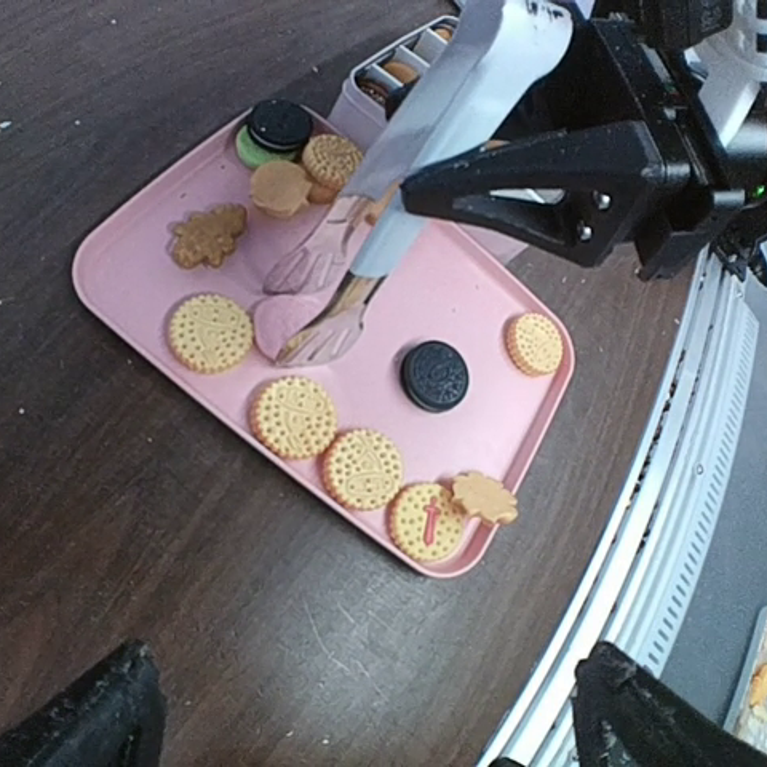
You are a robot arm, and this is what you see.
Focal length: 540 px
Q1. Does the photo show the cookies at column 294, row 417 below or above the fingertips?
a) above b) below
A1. a)

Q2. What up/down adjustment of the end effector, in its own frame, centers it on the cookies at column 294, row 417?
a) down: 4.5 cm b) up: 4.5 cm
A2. a)

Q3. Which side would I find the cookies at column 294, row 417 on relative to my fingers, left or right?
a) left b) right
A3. a)

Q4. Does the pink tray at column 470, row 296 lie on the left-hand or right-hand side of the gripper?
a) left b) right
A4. b)

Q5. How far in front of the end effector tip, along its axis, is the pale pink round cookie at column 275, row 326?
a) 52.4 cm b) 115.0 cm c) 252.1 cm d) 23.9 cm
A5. d)

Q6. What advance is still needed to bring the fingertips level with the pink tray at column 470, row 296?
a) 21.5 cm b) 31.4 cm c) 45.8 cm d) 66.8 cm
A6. b)

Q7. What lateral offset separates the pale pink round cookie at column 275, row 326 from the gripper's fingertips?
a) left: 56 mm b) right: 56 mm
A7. a)

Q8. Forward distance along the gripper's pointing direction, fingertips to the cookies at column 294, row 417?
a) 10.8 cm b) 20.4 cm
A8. b)

